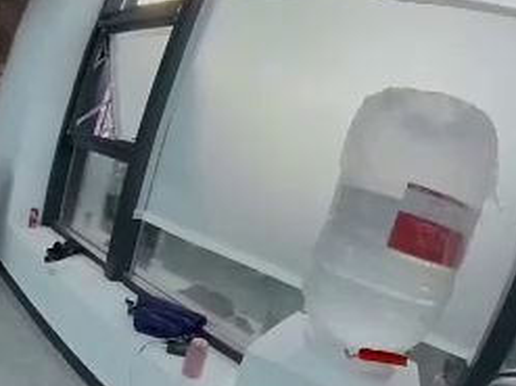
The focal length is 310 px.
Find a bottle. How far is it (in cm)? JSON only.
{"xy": [406, 228], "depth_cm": 43.0}
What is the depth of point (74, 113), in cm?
187.8
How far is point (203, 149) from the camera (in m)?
1.430
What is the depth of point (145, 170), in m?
1.534
